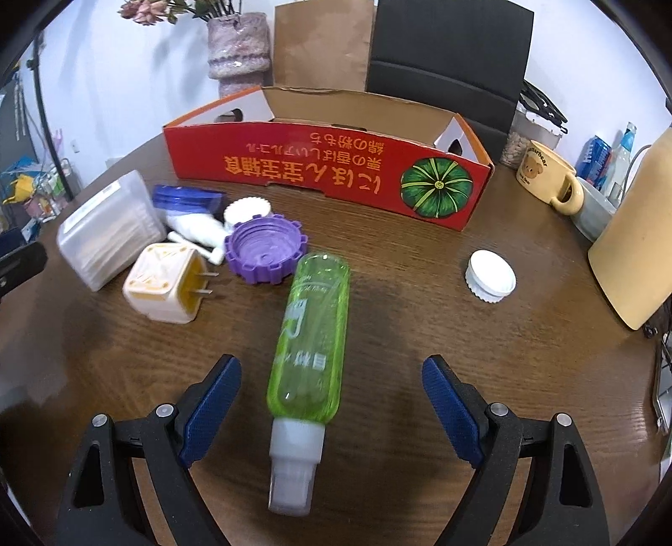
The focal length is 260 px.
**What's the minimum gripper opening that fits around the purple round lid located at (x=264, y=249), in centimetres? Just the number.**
5.2

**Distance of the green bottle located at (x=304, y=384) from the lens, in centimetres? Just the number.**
9.7

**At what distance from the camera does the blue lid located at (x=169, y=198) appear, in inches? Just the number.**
6.2

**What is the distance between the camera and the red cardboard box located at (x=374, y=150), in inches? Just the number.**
6.9

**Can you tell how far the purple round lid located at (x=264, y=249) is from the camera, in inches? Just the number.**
6.1

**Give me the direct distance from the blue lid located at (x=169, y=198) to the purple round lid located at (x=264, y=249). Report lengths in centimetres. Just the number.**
9.2

